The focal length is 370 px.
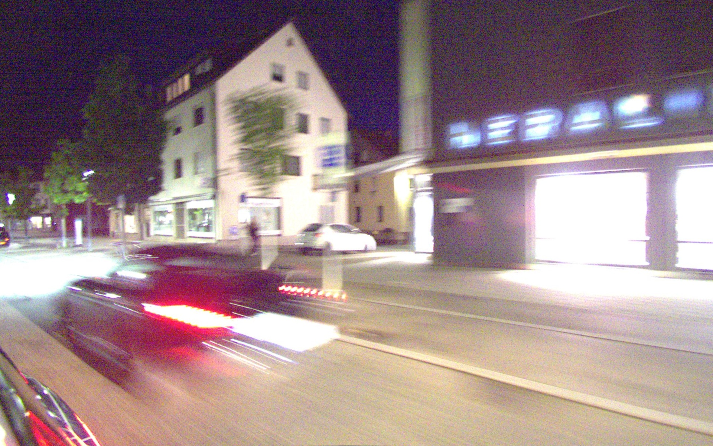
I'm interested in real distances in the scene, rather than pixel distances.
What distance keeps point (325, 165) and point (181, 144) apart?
21.3 meters

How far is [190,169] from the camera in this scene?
23.8 metres

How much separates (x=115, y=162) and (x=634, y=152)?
17834 millimetres

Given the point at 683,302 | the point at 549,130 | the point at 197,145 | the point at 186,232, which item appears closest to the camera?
the point at 683,302

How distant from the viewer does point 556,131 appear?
31.7ft

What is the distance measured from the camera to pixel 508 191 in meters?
10.4

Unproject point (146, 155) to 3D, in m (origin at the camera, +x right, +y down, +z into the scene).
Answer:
(-9.57, -2.99, 17.32)

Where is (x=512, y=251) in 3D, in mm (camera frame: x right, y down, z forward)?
(4490, 795, 10325)

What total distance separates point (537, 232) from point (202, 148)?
19.5 m

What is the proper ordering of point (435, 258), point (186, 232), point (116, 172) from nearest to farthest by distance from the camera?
point (435, 258) < point (116, 172) < point (186, 232)

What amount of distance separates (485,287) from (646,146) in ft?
15.0

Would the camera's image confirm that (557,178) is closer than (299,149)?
No

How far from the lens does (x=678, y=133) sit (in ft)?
26.0

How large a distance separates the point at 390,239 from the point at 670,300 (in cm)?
2710

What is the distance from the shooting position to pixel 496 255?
34.6 feet

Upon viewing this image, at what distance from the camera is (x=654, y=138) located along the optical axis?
7.99 meters

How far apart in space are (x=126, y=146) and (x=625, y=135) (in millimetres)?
18927

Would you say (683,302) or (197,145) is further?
(197,145)

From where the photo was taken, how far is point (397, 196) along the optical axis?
32829 millimetres

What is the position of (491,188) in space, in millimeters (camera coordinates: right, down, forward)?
(4000, -923, 10588)

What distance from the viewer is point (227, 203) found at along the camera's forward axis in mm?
21456

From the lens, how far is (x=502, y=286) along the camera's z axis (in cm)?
780

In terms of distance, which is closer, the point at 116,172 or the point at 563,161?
the point at 563,161
